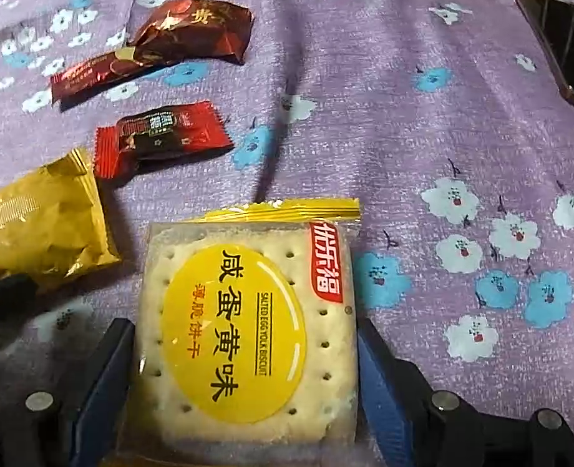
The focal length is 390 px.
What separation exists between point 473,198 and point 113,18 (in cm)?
28.8

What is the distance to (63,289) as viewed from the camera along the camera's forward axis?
134mm

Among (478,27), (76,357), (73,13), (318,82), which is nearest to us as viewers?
(76,357)

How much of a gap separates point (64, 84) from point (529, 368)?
0.921 feet

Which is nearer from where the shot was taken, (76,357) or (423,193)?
(76,357)

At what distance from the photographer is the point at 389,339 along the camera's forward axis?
0.124 m

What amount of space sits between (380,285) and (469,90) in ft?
0.443

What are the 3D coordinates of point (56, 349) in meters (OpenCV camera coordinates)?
(-0.085, 0.045, 0.121)

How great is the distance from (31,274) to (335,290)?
10.8 cm

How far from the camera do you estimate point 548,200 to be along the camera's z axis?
0.151 meters

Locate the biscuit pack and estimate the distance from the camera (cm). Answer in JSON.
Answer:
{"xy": [245, 331], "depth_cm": 10.6}

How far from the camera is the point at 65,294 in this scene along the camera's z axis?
0.437ft

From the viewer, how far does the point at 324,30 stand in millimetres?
227

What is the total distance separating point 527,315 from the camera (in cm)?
12.6

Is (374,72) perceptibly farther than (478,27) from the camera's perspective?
No

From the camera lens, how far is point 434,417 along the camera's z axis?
0.241 ft

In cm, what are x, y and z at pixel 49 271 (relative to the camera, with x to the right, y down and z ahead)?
(-8.7, 1.5, 12.2)

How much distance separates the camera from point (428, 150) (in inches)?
6.63
